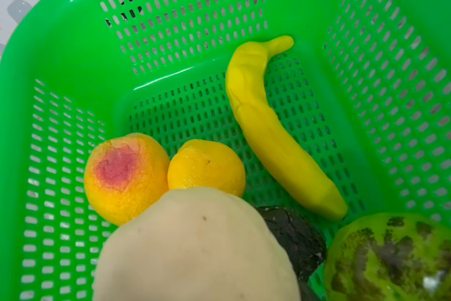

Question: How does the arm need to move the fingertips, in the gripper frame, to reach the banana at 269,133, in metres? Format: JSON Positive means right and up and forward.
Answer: {"right_m": 0.045, "up_m": 0.011, "forward_m": 0.108}

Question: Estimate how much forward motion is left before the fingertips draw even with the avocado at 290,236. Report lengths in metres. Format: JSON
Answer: {"value_m": 0.047}

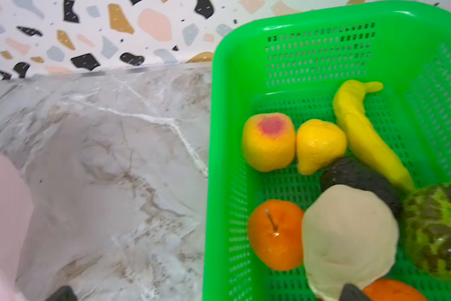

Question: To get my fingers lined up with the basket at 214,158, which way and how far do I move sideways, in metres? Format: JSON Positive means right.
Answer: {"right_m": 0.008}

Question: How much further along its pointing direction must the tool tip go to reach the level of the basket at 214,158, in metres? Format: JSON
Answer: {"value_m": 0.147}

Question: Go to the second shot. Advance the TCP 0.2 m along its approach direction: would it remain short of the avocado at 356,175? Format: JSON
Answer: {"value": false}

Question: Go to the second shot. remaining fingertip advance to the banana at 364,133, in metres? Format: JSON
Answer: {"value_m": 0.202}

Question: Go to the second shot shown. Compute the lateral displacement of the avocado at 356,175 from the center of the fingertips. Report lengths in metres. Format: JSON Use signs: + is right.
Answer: {"right_m": 0.143}

